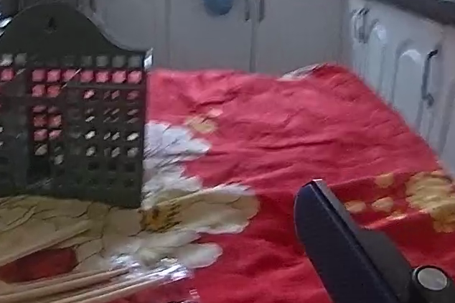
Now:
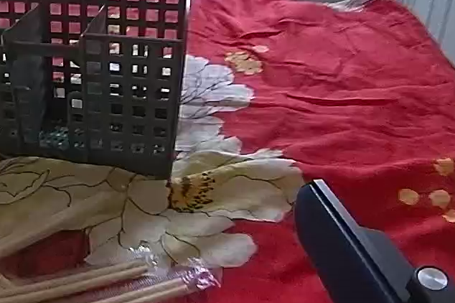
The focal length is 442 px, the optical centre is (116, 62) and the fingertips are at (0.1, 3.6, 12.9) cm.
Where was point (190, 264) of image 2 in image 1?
[165, 264]
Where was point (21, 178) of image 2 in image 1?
[13, 211]
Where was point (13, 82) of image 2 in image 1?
[5, 131]
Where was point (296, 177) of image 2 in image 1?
[251, 198]
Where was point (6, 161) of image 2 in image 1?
out of view
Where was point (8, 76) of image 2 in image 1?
[0, 126]
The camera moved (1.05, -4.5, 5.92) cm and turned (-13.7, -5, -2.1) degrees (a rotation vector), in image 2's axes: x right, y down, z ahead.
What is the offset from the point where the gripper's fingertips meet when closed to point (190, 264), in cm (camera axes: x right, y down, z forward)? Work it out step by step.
Same point in image 1: (165, 264)
Lens distortion: significant, but it mostly cancels in the depth
Without the rotation = (165, 264) rotated by (13.7, 5, 2.1) degrees = (194, 151)
Disparity in y = 151 - 264 = -113 px
Pixels from centre = 151 - 62 = 89 px
Depth = (focal length · move down - pixels from centre · move ahead) / disparity = (442 · (-4.5) - 89 · 5.92) / (-113) = (-1989 - 526.88) / (-113) = -2515.88 / (-113) = 22.3 cm
Right of the camera ≈ 4.1 cm
Down from the camera ≈ 11.1 cm
Offset = (right, down, depth) - fingertips = (4.1, 11.1, 22.3) - (0.1, 3.6, 12.9) = (4.0, 7.5, 9.4) cm
Between the fingers? no
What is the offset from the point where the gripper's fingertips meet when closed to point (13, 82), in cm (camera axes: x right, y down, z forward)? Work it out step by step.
Same point in image 1: (5, 131)
Lens distortion: small
Without the rotation = (5, 131) rotated by (13.7, 5, 2.1) degrees = (46, 21)
Disparity in y = 21 - 82 = -61 px
Pixels from centre = 21 - 62 = -41 px
Depth = (focal length · move down - pixels from centre · move ahead) / disparity = (442 · (-4.5) - (-41) · 5.92) / (-61) = (-1989 - (-242.72)) / (-61) = -1746.28 / (-61) = 28.6 cm
Right of the camera = (x - centre x) · depth / focal length = (13 - 116) · 28.6 / 442 = -6.7 cm
Down from the camera = (y - centre y) · depth / focal length = (82 - 62) · 28.6 / 442 = 1.3 cm
Offset = (right, down, depth) - fingertips = (-6.7, 1.3, 28.6) - (0.1, 3.6, 12.9) = (-6.8, -2.3, 15.7) cm
Between the fingers? no
